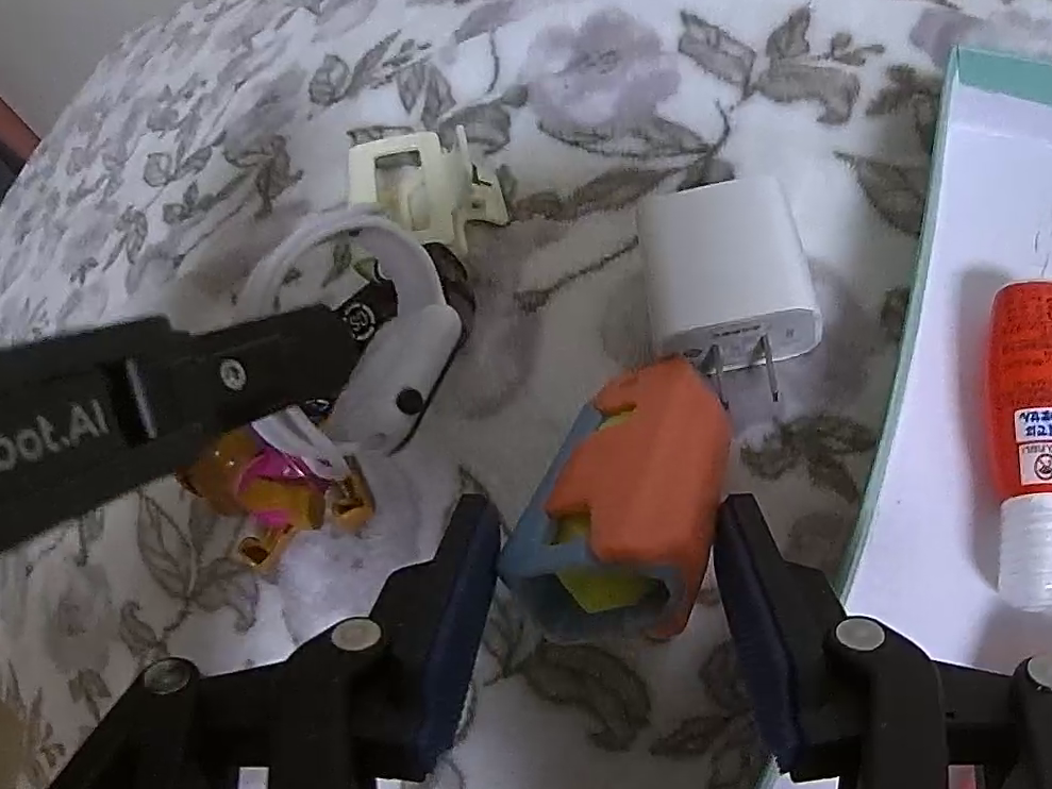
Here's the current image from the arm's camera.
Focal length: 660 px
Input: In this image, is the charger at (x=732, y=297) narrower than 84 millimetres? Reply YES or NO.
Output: YES
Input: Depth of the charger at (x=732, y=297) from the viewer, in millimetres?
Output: 154
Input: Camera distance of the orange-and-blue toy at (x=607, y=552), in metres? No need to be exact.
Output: 0.10
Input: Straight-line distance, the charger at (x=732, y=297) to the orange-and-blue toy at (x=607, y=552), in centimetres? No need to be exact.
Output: 8
